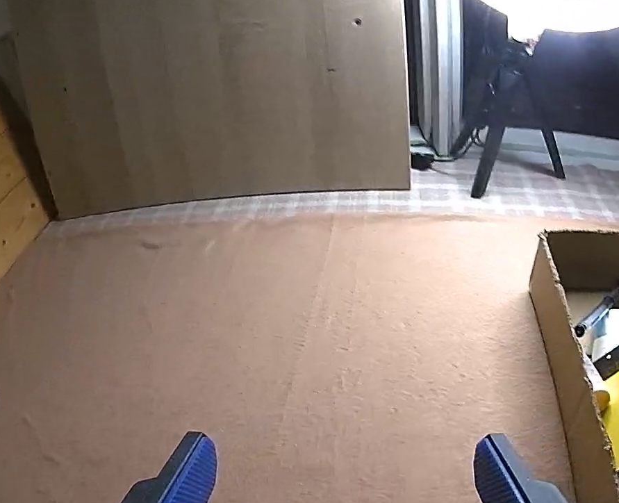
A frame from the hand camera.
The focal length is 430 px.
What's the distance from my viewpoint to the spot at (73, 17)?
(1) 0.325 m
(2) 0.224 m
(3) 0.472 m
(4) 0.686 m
(3)
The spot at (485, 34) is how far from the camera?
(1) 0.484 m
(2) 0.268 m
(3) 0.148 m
(1)
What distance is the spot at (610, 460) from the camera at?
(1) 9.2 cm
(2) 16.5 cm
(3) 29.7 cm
(2)
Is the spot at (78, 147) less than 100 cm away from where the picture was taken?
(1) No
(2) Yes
(2)
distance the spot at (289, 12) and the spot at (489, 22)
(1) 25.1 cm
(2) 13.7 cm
(1)
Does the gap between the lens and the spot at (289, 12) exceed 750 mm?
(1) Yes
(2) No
(2)
